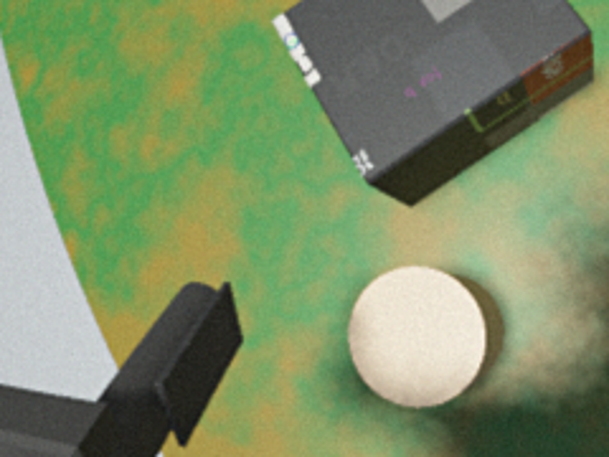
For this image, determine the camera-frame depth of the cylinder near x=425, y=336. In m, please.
0.14 m
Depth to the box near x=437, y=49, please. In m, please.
0.14 m
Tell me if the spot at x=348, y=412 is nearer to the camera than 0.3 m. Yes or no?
Yes
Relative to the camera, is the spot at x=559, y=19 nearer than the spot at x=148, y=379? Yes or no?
No
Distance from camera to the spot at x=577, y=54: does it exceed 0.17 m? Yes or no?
No
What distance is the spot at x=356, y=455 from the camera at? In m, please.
0.18 m
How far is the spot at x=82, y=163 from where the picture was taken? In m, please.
0.23 m
